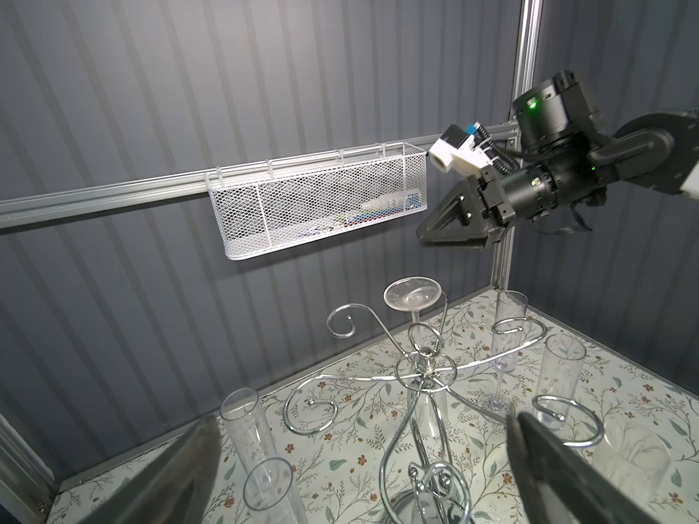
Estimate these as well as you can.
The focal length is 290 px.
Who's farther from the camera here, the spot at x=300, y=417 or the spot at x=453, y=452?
The spot at x=300, y=417.

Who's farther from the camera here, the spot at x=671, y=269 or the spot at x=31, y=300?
The spot at x=671, y=269.

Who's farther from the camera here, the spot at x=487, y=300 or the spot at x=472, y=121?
The spot at x=487, y=300.

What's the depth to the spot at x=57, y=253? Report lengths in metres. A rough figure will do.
Close to 0.48 m.

